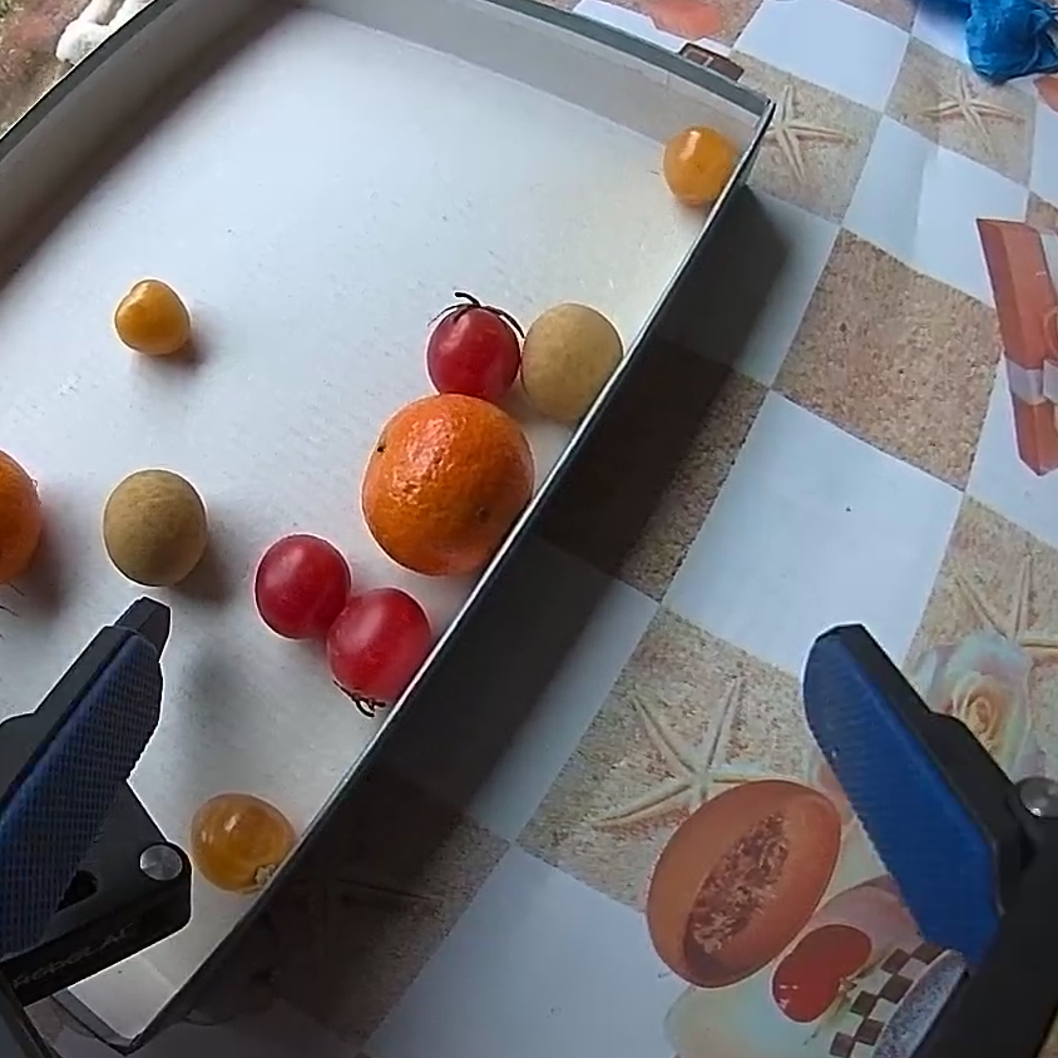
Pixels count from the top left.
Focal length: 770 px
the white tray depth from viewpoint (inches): 9.3
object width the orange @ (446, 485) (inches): 1.3
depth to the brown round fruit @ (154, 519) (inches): 6.4
